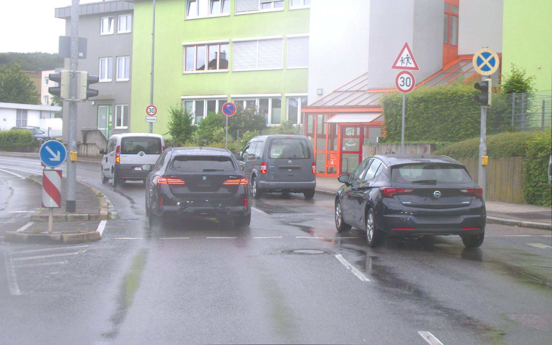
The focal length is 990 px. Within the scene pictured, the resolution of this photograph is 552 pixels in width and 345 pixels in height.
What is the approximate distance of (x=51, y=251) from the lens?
13872 mm

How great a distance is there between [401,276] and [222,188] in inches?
167

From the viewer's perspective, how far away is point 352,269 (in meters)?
12.5

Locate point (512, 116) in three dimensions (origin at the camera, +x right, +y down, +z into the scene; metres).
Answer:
(7.26, -1.59, 30.05)

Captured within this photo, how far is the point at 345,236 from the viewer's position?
17.0m

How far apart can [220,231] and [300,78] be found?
123ft

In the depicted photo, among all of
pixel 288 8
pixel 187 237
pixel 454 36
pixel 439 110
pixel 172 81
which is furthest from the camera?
pixel 172 81

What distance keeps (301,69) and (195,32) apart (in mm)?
8588

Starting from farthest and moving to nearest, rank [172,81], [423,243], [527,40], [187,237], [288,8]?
[172,81] > [288,8] > [527,40] > [187,237] > [423,243]

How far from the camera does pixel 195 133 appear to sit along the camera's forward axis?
5670 centimetres

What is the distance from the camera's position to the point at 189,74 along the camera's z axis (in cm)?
5954

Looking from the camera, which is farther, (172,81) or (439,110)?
(172,81)

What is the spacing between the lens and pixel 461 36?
147 feet

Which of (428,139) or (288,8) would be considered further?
(288,8)

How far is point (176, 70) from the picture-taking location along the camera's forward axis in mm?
60356

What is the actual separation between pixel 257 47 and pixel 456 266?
4292cm

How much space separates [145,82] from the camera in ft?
204

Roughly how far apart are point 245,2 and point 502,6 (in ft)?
58.9

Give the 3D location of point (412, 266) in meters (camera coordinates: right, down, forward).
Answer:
(1.82, 1.27, 12.97)

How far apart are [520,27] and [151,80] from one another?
28.0 m

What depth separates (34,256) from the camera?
13.6 metres

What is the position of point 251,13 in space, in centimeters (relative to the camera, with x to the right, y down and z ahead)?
(-128, -887, 5651)

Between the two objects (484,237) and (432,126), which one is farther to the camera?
(432,126)
